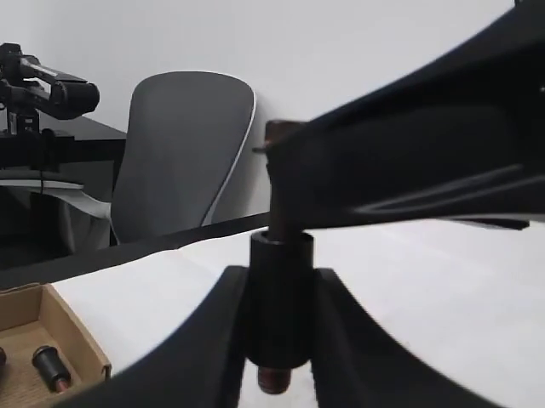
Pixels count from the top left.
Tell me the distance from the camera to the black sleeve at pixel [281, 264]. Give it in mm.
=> 104
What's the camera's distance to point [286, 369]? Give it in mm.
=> 103
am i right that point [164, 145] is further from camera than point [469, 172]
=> Yes
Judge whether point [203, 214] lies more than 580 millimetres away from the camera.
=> Yes
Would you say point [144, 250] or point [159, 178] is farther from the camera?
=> point [159, 178]
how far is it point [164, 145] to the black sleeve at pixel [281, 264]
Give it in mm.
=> 1052
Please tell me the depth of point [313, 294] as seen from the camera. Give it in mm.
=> 104
